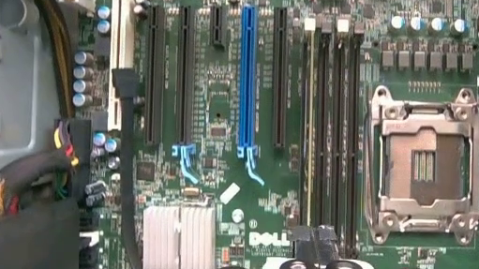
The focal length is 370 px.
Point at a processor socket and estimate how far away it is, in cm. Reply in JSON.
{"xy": [423, 177], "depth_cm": 24.0}
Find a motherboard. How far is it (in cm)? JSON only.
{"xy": [314, 79], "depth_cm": 24.1}
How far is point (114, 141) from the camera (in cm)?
23.7
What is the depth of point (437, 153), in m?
0.240
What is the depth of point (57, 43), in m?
0.228
